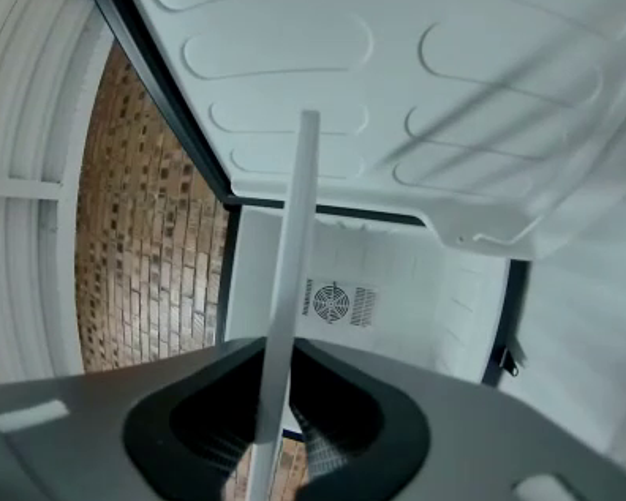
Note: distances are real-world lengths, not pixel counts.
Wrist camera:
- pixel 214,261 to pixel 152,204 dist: 14.6 in
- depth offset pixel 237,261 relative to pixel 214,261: -16.9 in
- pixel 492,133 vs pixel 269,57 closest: Pixel 269,57
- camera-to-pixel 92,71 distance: 32.6 in
